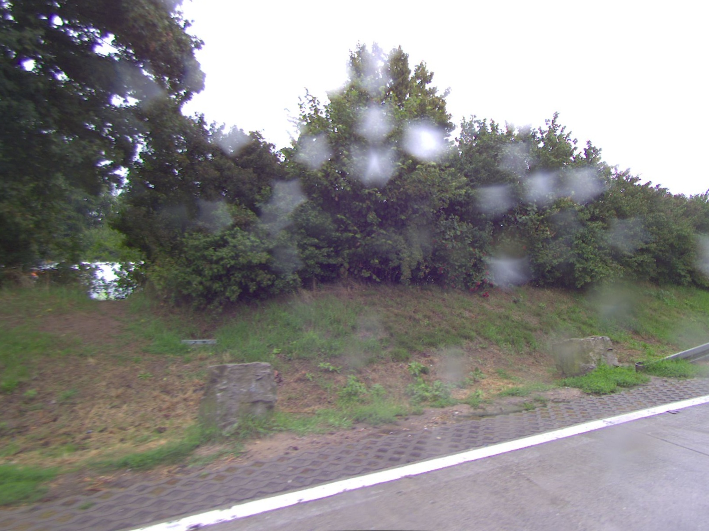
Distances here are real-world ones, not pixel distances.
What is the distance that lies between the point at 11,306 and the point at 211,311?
2.67 meters

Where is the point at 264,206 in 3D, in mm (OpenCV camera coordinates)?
(-1790, -1123, 8840)

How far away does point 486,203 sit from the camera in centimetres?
1035

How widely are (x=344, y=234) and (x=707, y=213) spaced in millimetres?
13724

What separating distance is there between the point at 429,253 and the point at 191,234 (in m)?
5.03

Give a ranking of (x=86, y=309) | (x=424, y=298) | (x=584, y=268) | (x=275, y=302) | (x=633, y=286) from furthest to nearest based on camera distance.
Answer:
(x=633, y=286) → (x=584, y=268) → (x=424, y=298) → (x=275, y=302) → (x=86, y=309)

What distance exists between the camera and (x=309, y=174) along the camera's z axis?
876cm

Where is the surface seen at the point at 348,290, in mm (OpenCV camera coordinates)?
(-115, 502, 9071)

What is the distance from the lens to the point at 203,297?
826 cm

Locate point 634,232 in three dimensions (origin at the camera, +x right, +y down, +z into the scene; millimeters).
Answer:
(8346, -961, 12507)

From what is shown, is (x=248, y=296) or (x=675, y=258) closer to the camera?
(x=248, y=296)

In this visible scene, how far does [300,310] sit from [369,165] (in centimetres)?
325

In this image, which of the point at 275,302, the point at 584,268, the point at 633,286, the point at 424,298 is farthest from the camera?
the point at 633,286

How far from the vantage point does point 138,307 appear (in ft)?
25.0

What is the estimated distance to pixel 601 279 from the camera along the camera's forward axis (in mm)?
11366

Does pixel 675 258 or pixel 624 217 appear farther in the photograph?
pixel 675 258

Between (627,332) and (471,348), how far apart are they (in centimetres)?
489

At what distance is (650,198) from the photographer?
13262 millimetres

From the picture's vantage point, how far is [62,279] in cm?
774

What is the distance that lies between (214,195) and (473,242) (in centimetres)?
593

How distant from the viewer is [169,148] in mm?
8545

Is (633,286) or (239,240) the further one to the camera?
(633,286)

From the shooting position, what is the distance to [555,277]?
12.5 meters
